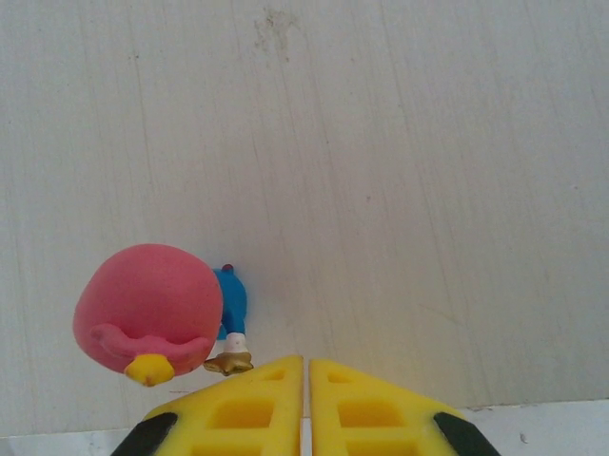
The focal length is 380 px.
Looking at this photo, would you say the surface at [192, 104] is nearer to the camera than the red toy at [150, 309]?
no

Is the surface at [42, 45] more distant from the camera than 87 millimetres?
yes

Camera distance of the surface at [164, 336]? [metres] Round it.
0.07 metres

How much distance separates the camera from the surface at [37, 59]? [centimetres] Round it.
14 centimetres

